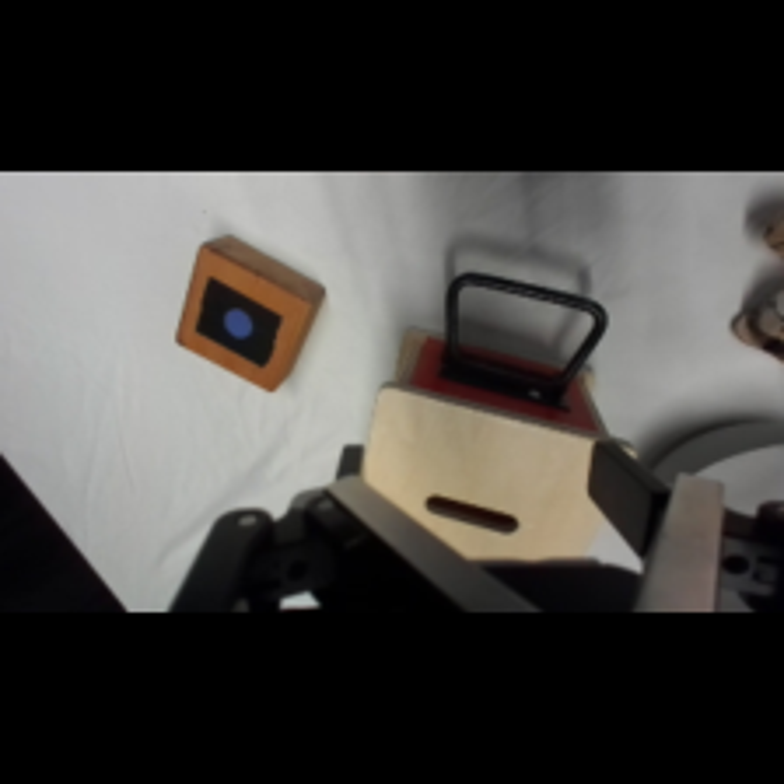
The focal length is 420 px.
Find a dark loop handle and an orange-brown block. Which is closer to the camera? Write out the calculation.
Dark loop handle: at (460, 365), depth ≈ 29.0 cm
Orange-brown block: at (250, 313), depth ≈ 32.0 cm
Compare the depths: 29.0 < 32.0
Answer: dark loop handle
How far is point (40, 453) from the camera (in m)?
0.48
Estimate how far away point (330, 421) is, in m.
0.40
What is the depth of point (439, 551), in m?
0.08
